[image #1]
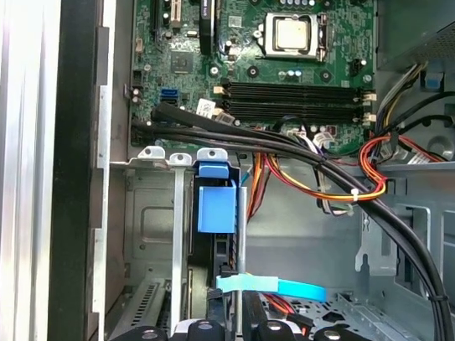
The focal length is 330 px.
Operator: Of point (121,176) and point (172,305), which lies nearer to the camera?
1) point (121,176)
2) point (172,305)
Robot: 2
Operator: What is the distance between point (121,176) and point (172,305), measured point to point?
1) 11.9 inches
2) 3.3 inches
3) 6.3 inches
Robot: 3
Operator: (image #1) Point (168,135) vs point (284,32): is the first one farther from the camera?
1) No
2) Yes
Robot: 1
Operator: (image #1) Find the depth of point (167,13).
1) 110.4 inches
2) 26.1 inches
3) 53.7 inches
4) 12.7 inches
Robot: 4
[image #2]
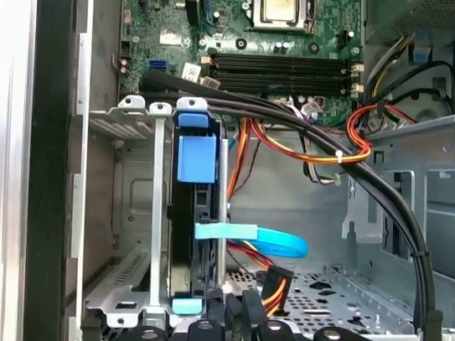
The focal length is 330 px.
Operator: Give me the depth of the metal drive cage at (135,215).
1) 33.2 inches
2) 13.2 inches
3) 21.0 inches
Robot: 2
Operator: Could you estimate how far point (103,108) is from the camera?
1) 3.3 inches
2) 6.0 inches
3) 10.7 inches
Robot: 3
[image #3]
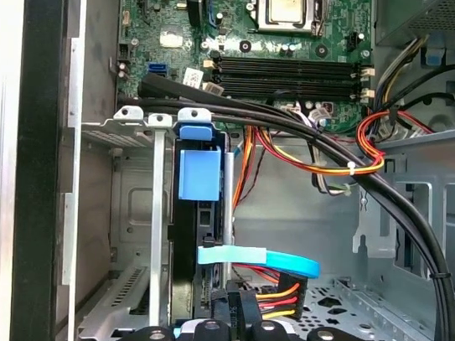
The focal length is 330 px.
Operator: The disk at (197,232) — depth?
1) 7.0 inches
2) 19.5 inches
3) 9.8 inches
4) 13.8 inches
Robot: 1
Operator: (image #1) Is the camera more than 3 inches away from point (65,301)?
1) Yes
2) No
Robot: 1
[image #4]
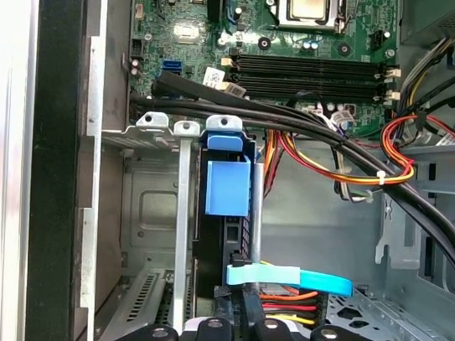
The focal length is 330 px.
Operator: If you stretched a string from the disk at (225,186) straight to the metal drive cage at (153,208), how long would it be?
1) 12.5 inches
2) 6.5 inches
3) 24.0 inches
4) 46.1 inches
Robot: 2
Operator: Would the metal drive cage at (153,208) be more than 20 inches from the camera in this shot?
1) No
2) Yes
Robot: 1
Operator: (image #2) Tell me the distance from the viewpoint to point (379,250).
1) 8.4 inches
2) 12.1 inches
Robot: 2
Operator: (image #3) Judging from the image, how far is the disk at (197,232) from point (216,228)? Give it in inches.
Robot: 0.4 inches
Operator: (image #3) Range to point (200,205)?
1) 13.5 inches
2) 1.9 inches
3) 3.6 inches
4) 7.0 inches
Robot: 4
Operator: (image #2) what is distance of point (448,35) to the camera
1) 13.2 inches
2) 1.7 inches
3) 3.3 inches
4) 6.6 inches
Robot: 1
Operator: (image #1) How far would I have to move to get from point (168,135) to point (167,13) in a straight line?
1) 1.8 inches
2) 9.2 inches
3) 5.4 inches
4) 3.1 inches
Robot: 3
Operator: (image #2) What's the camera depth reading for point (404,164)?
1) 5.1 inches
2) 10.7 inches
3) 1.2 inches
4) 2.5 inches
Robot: 2
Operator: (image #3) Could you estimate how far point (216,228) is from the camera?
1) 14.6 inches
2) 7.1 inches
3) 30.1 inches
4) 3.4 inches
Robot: 2
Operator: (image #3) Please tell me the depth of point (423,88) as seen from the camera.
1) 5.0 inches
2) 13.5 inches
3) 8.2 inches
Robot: 2
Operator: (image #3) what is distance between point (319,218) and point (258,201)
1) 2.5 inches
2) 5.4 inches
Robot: 1
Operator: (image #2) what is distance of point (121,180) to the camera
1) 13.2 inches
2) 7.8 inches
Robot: 1
